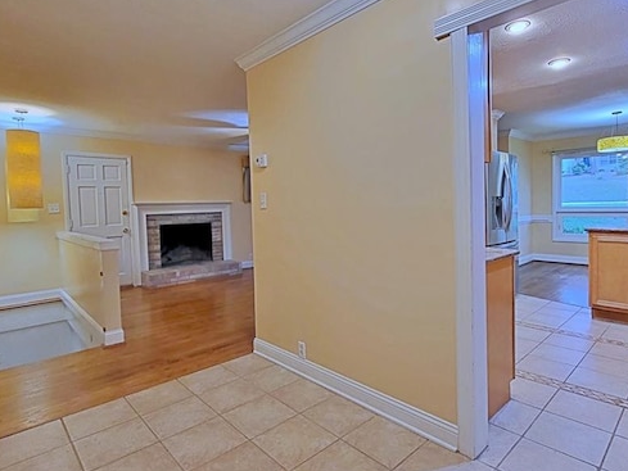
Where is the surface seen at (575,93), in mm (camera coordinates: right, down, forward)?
(2842, -1547, 3930)

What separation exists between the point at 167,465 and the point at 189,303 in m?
3.19

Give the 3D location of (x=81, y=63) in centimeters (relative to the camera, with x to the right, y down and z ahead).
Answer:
(-178, -133, 301)

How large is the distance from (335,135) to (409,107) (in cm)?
54

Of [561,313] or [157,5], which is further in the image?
[561,313]

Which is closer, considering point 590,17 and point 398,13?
point 398,13

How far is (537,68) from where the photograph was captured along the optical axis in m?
3.16

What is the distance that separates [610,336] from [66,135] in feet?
22.1

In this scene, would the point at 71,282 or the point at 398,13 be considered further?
the point at 71,282

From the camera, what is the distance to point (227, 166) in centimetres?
714

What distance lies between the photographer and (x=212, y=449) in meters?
1.96

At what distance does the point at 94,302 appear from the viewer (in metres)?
3.86

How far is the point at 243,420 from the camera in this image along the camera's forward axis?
220 centimetres

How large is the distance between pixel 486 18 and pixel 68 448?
2775 mm

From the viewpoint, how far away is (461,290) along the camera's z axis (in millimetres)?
1713

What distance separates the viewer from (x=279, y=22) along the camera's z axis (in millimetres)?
2340

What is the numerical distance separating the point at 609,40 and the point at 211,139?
17.6 feet

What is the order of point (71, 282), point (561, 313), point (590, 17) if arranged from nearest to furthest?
point (590, 17) < point (561, 313) < point (71, 282)

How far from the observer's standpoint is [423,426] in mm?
1950

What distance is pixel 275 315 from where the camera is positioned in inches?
116

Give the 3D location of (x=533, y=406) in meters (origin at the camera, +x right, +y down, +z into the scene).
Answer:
(1.27, 0.98, 2.19)

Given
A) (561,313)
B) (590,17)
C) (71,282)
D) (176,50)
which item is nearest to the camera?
(590,17)

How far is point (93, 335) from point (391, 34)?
3.80 metres
